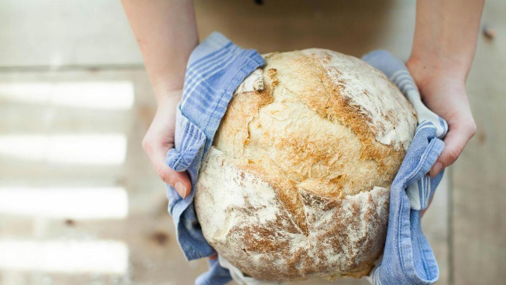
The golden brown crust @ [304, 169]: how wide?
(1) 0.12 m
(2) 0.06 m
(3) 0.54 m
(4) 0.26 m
(4) 0.26 m
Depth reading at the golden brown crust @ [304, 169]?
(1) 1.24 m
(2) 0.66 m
(2) 0.66 m
